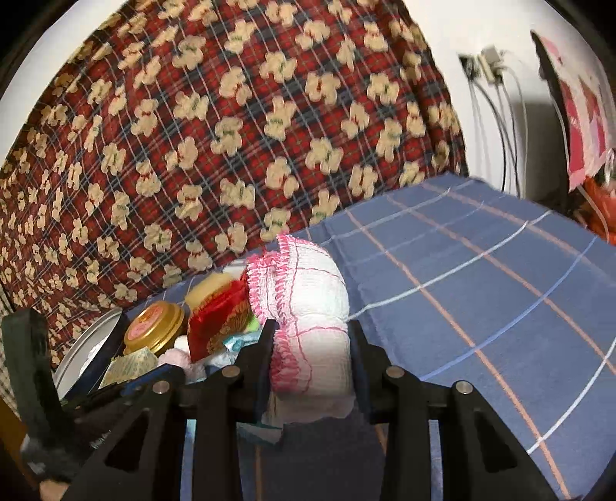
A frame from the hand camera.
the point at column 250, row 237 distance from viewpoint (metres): 0.49
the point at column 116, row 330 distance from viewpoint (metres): 0.27
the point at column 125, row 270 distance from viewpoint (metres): 0.44
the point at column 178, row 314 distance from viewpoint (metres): 0.29
